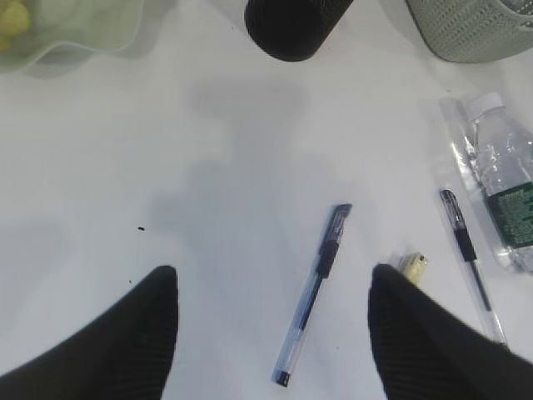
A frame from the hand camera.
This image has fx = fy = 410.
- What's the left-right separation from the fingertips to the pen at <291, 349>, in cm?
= 1.5 to the right
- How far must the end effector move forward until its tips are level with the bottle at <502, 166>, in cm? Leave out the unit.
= 26.9
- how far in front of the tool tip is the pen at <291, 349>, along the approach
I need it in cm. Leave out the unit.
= 13.4
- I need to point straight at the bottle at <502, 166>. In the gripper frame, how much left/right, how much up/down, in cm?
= 21.7 to the right and 4.9 down
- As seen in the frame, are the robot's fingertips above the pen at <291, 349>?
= yes
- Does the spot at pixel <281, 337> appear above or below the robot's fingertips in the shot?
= below
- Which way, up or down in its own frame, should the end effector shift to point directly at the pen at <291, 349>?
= down
